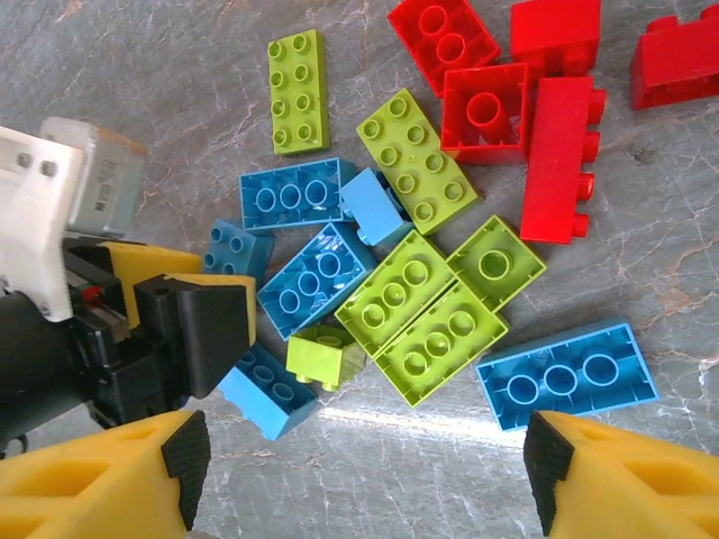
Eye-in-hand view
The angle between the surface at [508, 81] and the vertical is 32°.
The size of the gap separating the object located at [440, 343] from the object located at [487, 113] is 2.2 inches.
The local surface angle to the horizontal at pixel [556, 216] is 1°.
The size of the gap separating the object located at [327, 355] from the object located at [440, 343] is 0.4 inches.
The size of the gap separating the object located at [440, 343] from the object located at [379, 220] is 1.3 inches.
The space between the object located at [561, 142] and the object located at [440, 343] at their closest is 1.6 inches.
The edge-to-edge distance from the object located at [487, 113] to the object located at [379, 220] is 1.3 inches.
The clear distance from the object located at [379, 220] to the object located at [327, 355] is 2.1 inches.
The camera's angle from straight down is 26°.
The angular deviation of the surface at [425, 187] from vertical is 88°.
